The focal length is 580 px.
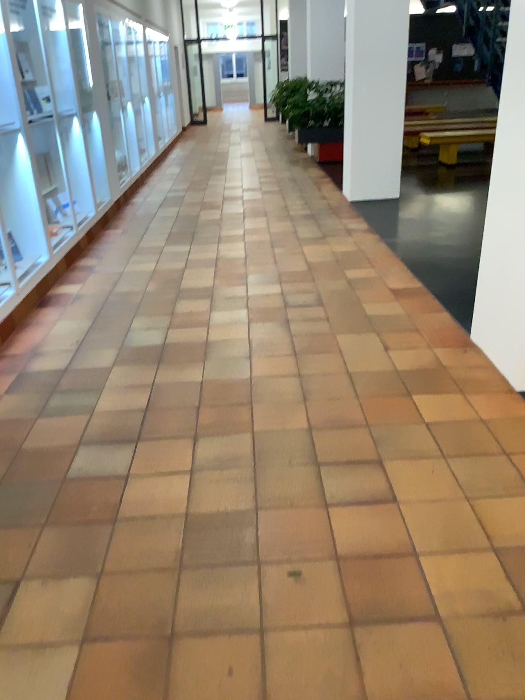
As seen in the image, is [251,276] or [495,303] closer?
[495,303]

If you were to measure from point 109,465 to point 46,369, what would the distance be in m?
1.07

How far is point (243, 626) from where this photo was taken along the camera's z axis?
1.64 meters

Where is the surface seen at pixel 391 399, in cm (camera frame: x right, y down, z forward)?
(61, 27, 276)

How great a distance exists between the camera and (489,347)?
9.66 feet

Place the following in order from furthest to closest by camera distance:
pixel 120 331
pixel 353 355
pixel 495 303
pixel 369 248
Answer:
1. pixel 369 248
2. pixel 120 331
3. pixel 353 355
4. pixel 495 303

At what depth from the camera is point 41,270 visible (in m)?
4.16

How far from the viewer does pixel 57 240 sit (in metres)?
4.89

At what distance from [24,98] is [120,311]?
6.39 feet

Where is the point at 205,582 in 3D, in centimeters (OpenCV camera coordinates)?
(-17, 74, 179)

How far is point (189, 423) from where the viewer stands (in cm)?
263

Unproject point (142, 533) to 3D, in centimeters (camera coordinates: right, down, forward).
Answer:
(-41, 66, 201)

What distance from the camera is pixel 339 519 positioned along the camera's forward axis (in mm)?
2016

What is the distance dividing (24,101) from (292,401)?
336 cm

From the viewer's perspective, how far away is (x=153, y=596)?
1756 mm

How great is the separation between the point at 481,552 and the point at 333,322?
6.30ft

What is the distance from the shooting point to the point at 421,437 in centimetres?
246

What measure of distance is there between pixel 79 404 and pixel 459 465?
176 cm

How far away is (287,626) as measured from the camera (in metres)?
1.64

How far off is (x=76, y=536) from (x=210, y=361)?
53.7 inches

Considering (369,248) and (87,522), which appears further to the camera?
(369,248)

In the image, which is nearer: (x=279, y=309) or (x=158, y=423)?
(x=158, y=423)

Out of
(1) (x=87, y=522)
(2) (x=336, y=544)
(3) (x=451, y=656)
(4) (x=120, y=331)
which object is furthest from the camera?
(4) (x=120, y=331)
